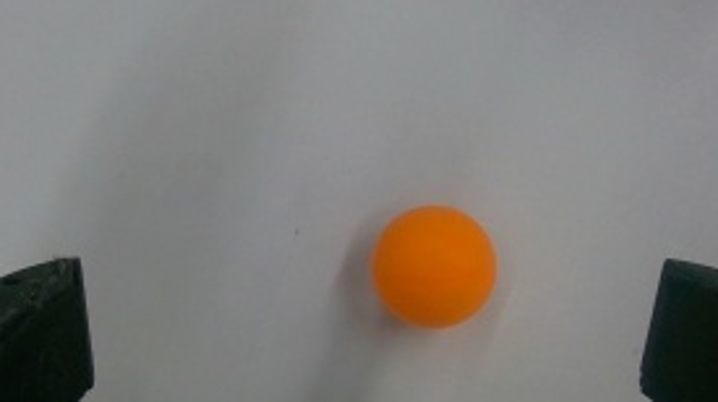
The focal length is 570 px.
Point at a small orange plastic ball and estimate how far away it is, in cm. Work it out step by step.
Pixel: (434, 267)
Edge pixels: (372, 266), (497, 266)
Size in pixels = 497 - 372 = 125 px
Actual size ≈ 4.0 cm
Distance from the camera = focal length · actual size / size in pixels = 570 · 4.0 / 125 = 18.2 cm
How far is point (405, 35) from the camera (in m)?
0.232
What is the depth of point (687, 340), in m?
0.081
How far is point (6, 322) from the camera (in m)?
0.068
